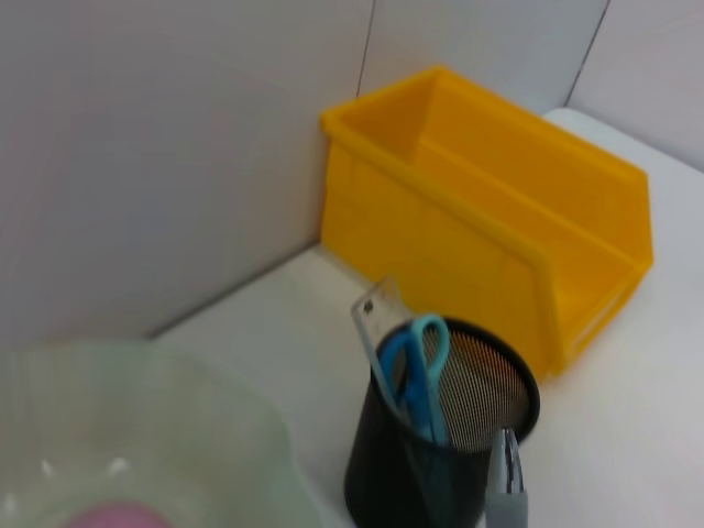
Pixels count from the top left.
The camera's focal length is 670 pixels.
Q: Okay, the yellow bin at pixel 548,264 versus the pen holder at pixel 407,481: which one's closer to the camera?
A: the pen holder
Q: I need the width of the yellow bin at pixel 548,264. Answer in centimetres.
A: approximately 16.8 cm
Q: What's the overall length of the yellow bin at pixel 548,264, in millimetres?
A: approximately 250 mm
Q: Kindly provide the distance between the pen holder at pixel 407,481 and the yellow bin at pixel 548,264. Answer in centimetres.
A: approximately 14.8 cm
